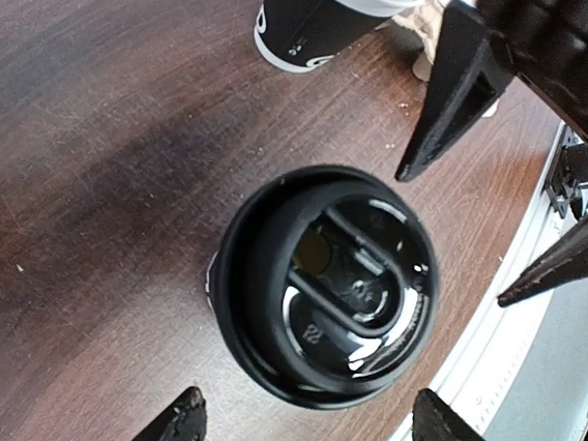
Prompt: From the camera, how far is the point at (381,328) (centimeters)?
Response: about 11.1 centimeters

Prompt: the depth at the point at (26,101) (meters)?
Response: about 0.168 meters

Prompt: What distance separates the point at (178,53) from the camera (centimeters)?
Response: about 21.4 centimeters

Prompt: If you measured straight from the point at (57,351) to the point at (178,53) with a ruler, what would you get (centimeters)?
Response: about 20.7 centimeters

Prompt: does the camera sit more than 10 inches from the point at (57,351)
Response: no

